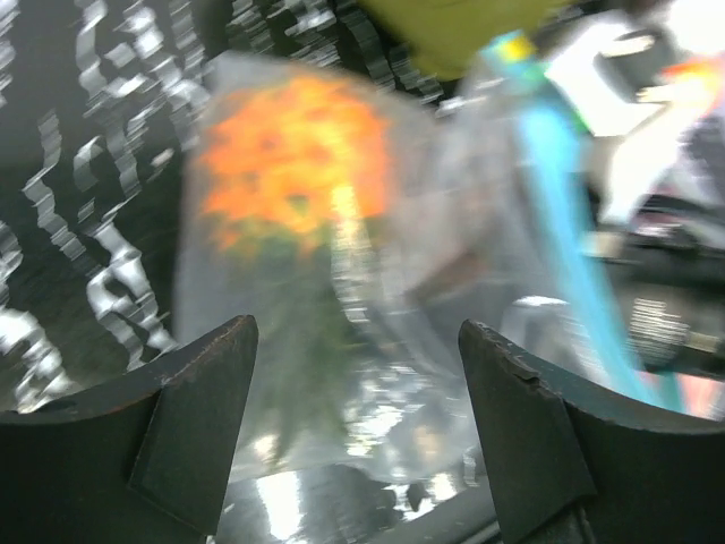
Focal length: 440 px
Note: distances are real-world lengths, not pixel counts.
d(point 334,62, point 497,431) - 30 cm
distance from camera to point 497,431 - 11 cm
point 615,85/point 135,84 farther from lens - Point 135,84
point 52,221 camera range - 23 cm
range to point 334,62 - 33 cm
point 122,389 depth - 9 cm
